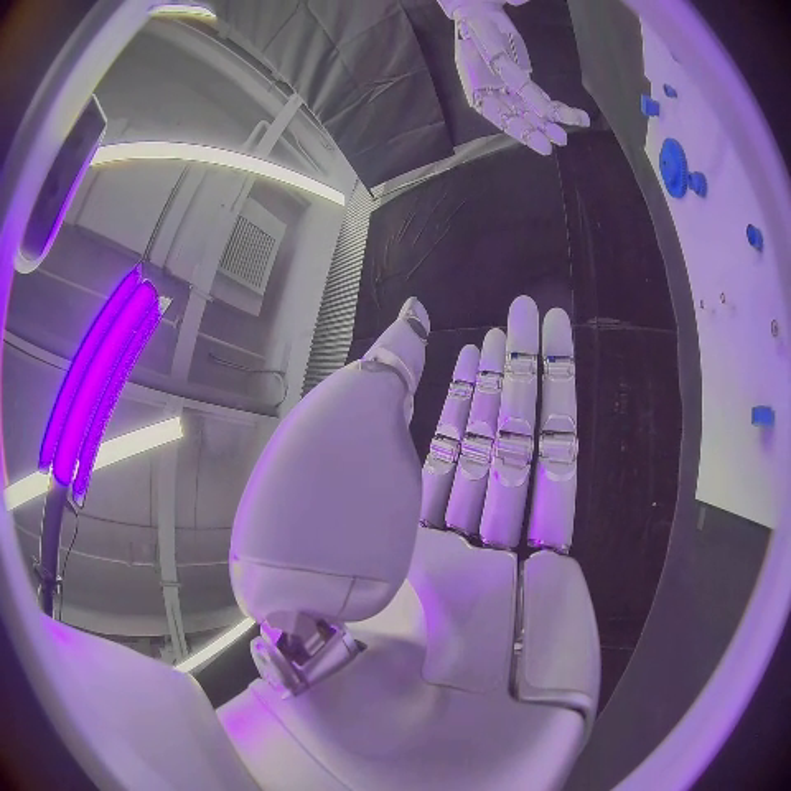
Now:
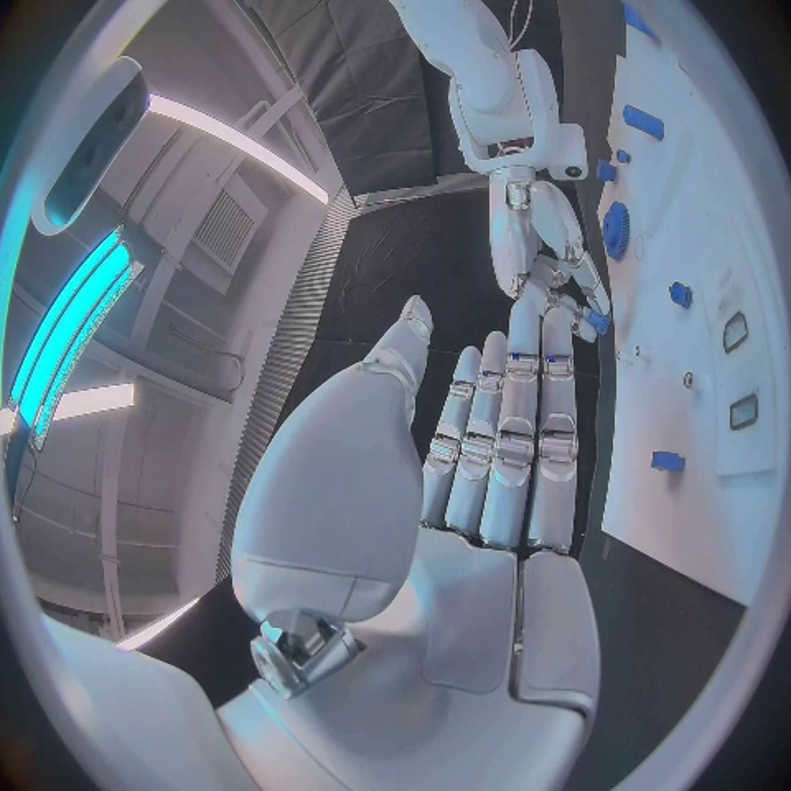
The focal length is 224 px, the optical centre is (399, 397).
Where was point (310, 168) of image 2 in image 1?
[321, 174]
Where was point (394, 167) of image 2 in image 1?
[406, 149]
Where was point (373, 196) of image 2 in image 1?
[390, 184]
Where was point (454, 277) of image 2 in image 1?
[489, 247]
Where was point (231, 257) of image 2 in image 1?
[259, 278]
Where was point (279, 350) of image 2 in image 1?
[318, 357]
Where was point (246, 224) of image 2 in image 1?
[268, 244]
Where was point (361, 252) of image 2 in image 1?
[388, 242]
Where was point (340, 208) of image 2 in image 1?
[358, 204]
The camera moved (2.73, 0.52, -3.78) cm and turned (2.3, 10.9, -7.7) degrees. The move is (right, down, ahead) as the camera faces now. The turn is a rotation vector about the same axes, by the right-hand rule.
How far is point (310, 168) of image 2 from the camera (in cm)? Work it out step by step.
Same point in image 1: (321, 174)
Lens distortion: too large to triangulate
Depth by eye ≈ 201.4 cm
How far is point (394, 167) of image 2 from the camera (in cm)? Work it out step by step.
Same point in image 1: (406, 149)
Lens distortion: too large to triangulate
Depth by eye ≈ 106.0 cm
